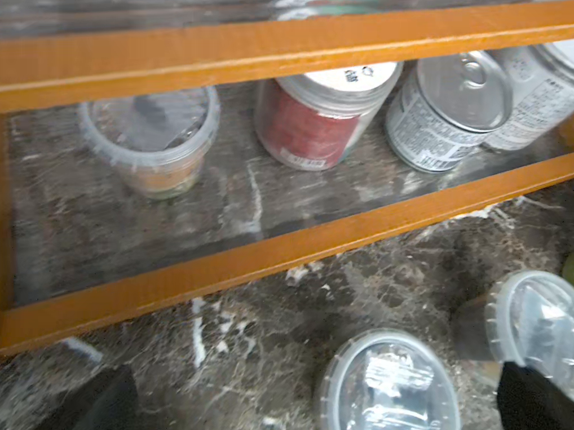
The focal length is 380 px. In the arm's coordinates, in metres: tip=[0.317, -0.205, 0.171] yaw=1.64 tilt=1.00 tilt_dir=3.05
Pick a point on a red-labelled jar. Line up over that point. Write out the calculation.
Red-labelled jar: at (317, 110)
Where the gripper would land: (254, 391)
Error right in the image ~ 0.016 m
Error up in the image ~ 0.132 m
Image right, in the arm's axes = (cos(yaw), sin(yaw)) = (cos(1.64), sin(1.64)) = (-0.069, 0.998)
Image up, in the arm's axes = (-sin(yaw), cos(yaw)) = (-0.998, -0.069)
Move = error right * image right + error up * image up = 0.016 * (-0.069, 0.998) + 0.132 * (-0.998, -0.069) = (-0.133, 0.007) m
Goal = tip + move = (0.317, -0.205) + (-0.133, 0.007) = (0.184, -0.198) m
Distance to move = sqrt((-0.133)**2 + 0.007**2) = 0.133 m
Lined up to begin with (within 0.02 m)? 0.133 >= 0.02, so no
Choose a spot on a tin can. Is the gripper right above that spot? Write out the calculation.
Tin can: at (453, 102)
Where the gripper would land: (254, 391)
Error right in the image ~ 0.116 m
Error up in the image ~ 0.163 m
Image right, in the arm's axes = (cos(yaw), sin(yaw)) = (cos(1.64), sin(1.64)) = (-0.069, 0.998)
Image up, in the arm's axes = (-sin(yaw), cos(yaw)) = (-0.998, -0.069)
Move = error right * image right + error up * image up = 0.116 * (-0.069, 0.998) + 0.163 * (-0.998, -0.069) = (-0.171, 0.105) m
Goal = tip + move = (0.317, -0.205) + (-0.171, 0.105) = (0.146, -0.100) m
Distance to move = sqrt((-0.171)**2 + 0.105**2) = 0.201 m
Lined up (within 0.02 m)? 0.201 >= 0.02, so no
